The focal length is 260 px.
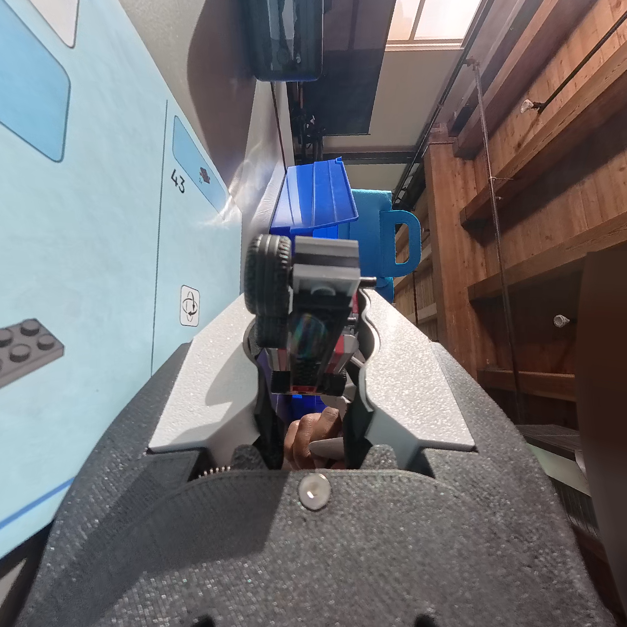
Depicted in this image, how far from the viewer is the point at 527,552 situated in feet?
0.15

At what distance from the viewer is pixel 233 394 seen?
0.07 metres

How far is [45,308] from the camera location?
0.05m

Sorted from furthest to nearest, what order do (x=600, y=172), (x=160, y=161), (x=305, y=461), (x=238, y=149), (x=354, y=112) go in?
(x=354, y=112) > (x=600, y=172) > (x=305, y=461) > (x=238, y=149) > (x=160, y=161)

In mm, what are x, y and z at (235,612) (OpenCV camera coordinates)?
(-11, 43, 38)

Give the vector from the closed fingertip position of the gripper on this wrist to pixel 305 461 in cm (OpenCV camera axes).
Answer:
(-0.8, 14.7, 8.0)

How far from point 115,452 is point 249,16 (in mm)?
290

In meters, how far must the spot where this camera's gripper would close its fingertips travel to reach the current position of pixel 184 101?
0.10

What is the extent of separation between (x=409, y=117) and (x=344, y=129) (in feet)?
3.52

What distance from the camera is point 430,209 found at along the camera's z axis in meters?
4.48

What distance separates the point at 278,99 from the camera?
38.5cm

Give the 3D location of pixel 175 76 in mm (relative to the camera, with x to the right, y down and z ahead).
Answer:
(-54, -92, 102)

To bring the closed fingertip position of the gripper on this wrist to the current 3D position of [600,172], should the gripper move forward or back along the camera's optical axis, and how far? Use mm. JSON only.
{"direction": "forward", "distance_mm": 2239}

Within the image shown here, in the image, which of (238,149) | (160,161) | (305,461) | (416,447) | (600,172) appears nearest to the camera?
(416,447)

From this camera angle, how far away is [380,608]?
0.124 ft

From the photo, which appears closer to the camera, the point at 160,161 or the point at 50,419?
the point at 50,419

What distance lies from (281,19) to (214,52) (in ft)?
0.34

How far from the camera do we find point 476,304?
3.98 metres

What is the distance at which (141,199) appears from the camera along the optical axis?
0.264ft

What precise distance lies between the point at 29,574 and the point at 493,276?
413.7 centimetres

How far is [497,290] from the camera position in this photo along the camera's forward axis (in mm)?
3347

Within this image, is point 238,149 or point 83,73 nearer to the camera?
point 83,73

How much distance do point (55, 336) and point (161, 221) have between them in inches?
2.04

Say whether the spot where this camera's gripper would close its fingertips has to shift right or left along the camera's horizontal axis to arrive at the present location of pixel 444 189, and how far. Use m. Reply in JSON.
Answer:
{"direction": "right", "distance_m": 2.151}

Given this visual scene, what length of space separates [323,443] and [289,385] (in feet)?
0.24

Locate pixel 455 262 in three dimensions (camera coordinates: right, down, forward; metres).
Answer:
(2.213, -0.800, 4.094)

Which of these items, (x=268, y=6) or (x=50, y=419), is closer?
(x=50, y=419)
